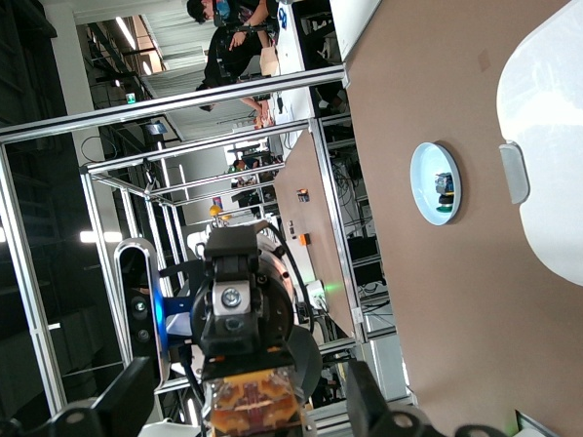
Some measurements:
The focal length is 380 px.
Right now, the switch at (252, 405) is 27 mm from the gripper tips.
